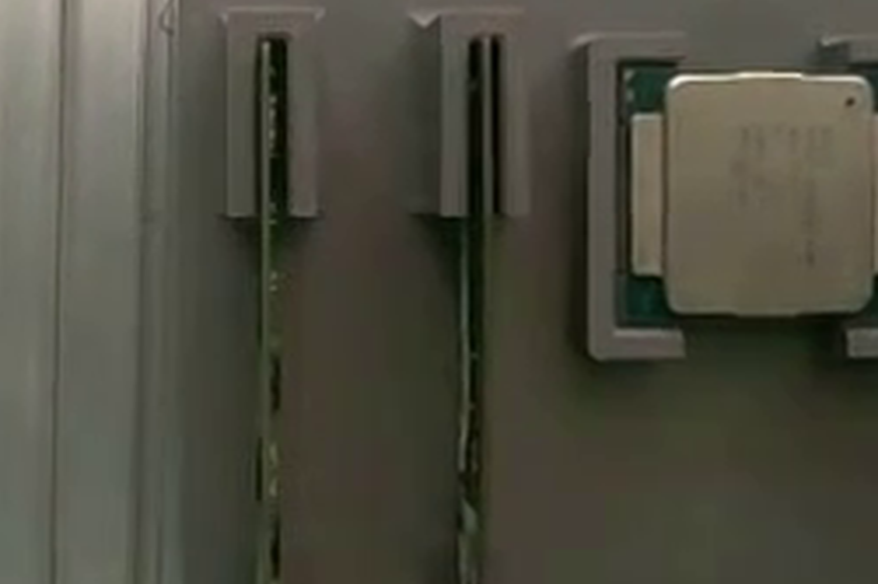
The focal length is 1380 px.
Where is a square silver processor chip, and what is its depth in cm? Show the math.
Pixel: (771, 152)
Edges: (769, 75), (769, 316)
Size in pixels = 316 − 75 = 241 px
Physical size ≈ 4.3 cm
Distance from the camera = focal length × physical size / size in pixels = 1380 × 4.3 / 241 = 24.6 cm
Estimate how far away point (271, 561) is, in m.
0.24
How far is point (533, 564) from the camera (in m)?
0.26
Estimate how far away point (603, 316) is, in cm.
24.7
